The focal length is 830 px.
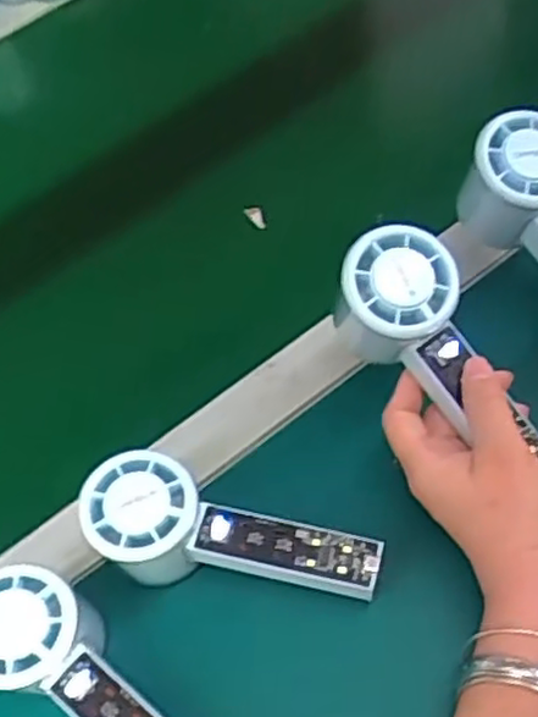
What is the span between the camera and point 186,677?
16.94 inches

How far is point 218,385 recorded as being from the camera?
0.912 metres

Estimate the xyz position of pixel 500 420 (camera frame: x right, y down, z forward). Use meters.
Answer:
(0.114, 0.030, 0.395)

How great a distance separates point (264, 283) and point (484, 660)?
559 millimetres

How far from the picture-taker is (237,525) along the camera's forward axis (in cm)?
42.3

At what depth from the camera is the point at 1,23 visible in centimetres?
75.9

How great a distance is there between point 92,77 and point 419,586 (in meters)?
0.685

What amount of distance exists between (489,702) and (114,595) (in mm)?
213

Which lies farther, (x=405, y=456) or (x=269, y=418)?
(x=269, y=418)

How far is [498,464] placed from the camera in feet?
1.258

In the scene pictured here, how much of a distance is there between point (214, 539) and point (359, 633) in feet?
0.303

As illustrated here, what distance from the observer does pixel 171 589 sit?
0.451 m

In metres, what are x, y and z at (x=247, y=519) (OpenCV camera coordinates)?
(-0.011, 0.084, 0.427)

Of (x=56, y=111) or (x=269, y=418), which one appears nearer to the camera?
(x=269, y=418)

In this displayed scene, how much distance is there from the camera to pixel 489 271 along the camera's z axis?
1.733 feet

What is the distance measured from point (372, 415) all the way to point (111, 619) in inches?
7.14

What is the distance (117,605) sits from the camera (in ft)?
1.483

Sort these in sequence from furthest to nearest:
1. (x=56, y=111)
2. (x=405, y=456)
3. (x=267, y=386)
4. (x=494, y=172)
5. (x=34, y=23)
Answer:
(x=56, y=111) > (x=34, y=23) > (x=267, y=386) > (x=494, y=172) > (x=405, y=456)

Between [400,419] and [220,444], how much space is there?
119 millimetres

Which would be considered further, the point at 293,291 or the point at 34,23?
the point at 293,291

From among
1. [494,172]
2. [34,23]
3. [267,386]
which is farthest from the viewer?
[34,23]

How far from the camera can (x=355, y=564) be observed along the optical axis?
1.348 ft

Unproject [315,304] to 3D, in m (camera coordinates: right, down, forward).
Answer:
(0.052, -0.057, 0.918)
